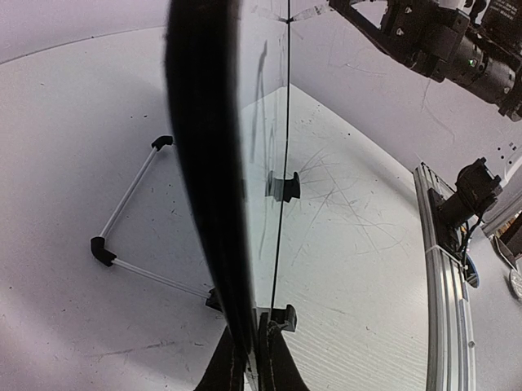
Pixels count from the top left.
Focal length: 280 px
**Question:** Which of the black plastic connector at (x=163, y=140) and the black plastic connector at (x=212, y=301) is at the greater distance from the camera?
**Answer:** the black plastic connector at (x=163, y=140)

